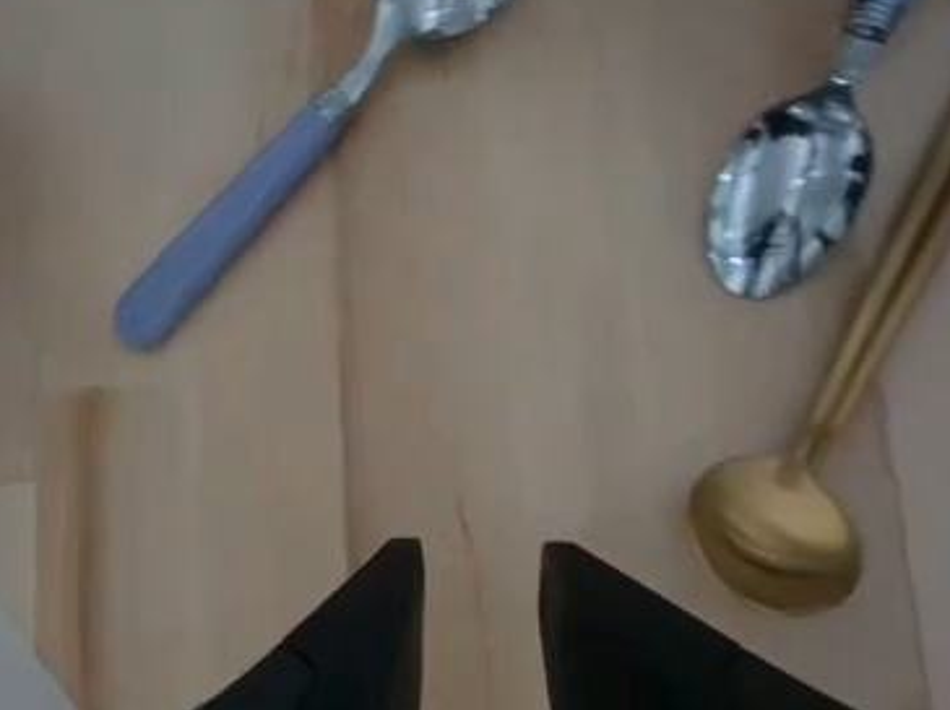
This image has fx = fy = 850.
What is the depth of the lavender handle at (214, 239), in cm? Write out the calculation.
Real span ≈ 8.9 cm
Edges: (122, 341), (331, 112)
Apparent span = √((331 - 122)² + (341 - 112)²) = 310 px
Depth = focal length · real span / apparent span = 850 · 8.9 / 310 = 24.4 cm
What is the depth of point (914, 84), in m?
0.219
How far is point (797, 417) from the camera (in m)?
0.212
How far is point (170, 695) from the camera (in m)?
0.229
